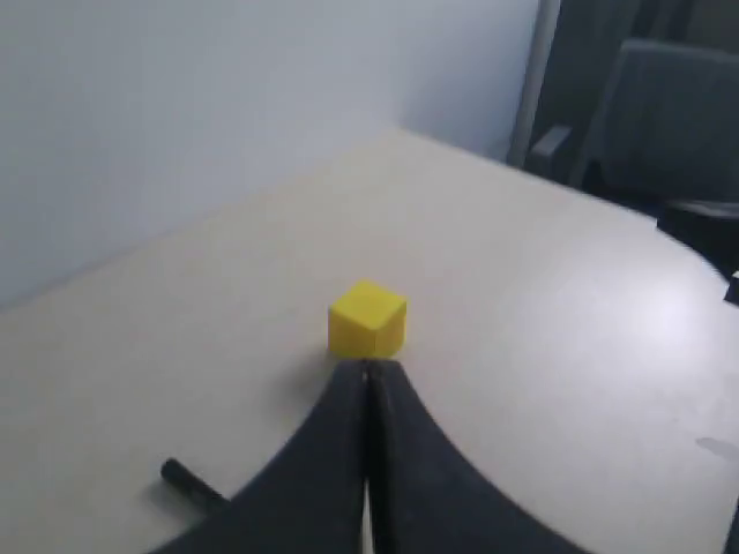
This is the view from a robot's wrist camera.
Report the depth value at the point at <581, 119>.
Approximately 76.8 in
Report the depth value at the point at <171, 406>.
Approximately 21.4 in
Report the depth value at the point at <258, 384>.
Approximately 22.3 in
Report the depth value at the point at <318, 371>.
Approximately 22.9 in
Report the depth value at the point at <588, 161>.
Approximately 56.9 in
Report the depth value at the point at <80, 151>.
Approximately 25.3 in
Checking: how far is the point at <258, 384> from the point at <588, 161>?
Approximately 45.7 in
